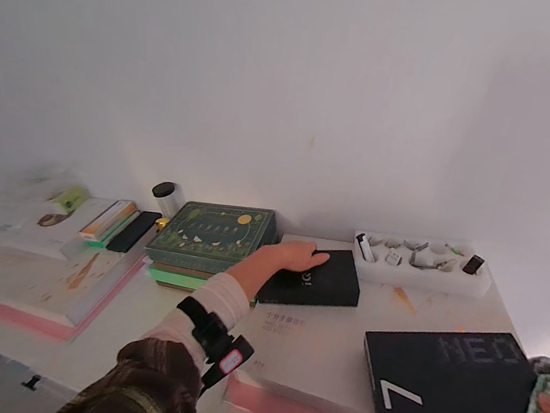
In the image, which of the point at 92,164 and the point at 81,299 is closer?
the point at 81,299

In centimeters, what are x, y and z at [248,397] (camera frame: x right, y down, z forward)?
(-4.2, 30.9, 40.4)

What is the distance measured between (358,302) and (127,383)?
0.363 m

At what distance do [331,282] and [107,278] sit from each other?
1.668 feet

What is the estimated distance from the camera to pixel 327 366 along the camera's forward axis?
0.409 m

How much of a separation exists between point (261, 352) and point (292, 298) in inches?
4.15

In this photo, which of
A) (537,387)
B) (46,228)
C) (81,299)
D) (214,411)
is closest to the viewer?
(537,387)

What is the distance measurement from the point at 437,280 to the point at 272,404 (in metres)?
0.360

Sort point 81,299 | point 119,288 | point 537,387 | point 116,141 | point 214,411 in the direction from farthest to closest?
point 116,141
point 119,288
point 81,299
point 214,411
point 537,387

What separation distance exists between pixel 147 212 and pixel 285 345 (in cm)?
55.6

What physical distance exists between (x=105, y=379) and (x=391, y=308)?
1.393 feet

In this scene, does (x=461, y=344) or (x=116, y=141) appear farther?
(x=116, y=141)

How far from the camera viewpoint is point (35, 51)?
49.5 centimetres

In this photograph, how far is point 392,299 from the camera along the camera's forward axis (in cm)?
45.7

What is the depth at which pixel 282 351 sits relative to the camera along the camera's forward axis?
43.0 cm

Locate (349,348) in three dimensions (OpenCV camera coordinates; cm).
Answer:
(12.5, 23.6, 41.7)

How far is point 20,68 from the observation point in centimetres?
44.5

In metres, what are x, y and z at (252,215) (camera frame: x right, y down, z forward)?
(-0.052, 0.022, 0.578)

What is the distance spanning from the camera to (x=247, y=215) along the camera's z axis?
57.9 cm

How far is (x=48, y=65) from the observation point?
0.524 m

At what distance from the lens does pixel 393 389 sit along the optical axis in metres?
0.304

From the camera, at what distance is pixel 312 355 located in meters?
0.419

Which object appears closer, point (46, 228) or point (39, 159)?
point (39, 159)
